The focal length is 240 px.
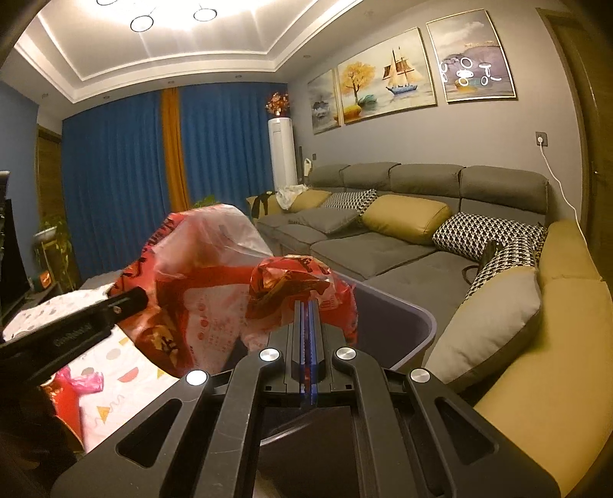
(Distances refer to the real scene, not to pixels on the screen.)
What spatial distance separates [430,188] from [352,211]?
0.622 meters

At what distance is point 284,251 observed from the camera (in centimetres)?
200.4

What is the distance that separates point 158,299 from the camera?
13.8cm

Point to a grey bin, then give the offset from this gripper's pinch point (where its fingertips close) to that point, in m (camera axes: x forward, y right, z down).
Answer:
[399,318], offset (0.099, 0.097, 0.034)

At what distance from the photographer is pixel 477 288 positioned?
524 mm

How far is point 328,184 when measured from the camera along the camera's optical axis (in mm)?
2536

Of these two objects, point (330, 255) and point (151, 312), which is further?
point (330, 255)

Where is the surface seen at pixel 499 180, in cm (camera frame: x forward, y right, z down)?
(99.5, 113.1, -41.4)

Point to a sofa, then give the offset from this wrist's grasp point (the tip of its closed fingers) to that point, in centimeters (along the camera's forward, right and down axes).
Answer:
(383, 249), offset (119.6, 45.2, -4.5)

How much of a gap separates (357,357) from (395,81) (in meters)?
2.257

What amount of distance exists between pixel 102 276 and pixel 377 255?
3.263 metres

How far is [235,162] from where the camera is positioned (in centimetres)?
306.2

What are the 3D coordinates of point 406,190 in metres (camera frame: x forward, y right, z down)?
(1.651, 0.770, -0.457)

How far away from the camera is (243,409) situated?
5.2 cm

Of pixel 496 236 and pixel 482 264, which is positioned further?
pixel 496 236

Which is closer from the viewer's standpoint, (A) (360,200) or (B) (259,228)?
(A) (360,200)

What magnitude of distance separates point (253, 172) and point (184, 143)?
1.100 metres

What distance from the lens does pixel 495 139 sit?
104.8 centimetres

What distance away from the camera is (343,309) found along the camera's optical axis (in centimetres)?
13.7
